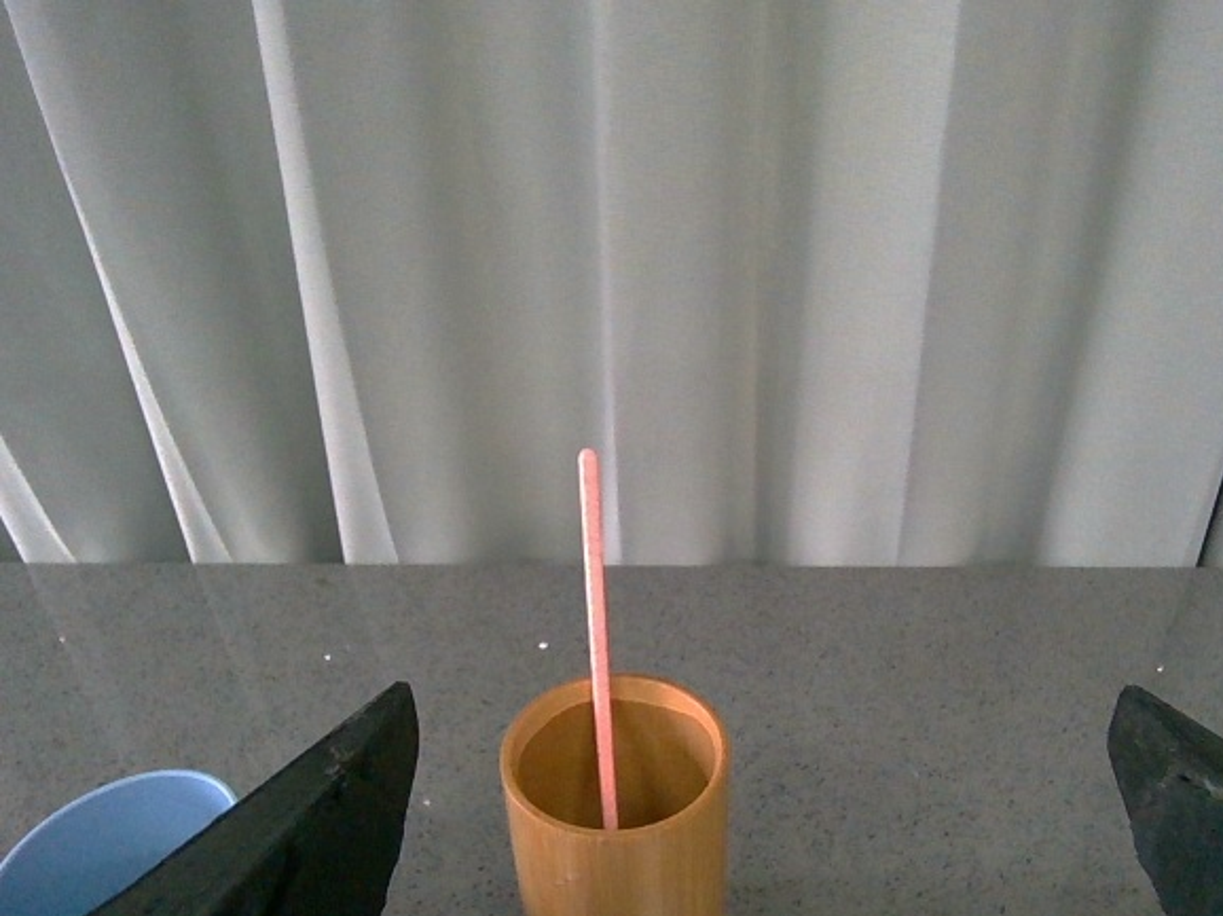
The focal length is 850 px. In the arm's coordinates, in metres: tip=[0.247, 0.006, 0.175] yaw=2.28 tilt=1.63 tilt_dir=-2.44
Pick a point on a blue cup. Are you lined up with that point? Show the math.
Blue cup: at (92, 847)
Going straight down, the gripper lands: below the picture
Error right in the picture ≈ -0.235 m
Error up in the picture ≈ 0.146 m
Picture right, in the arm's axes = (cos(yaw), sin(yaw)) = (cos(2.28), sin(2.28)) = (-0.651, 0.759)
Picture up, in the arm's axes = (-sin(yaw), cos(yaw)) = (-0.759, -0.651)
Move = error right × picture right + error up × picture up = -0.235 × (-0.651, 0.759) + 0.146 × (-0.759, -0.651) = (0.042, -0.273) m
Target = tip + move = (0.247, 0.006) + (0.042, -0.273) = (0.289, -0.267) m
Distance to move = √(0.042² + (-0.273)²) = 0.276 m
Lined up (within 0.02 m)? 0.276 ≥ 0.02, so no
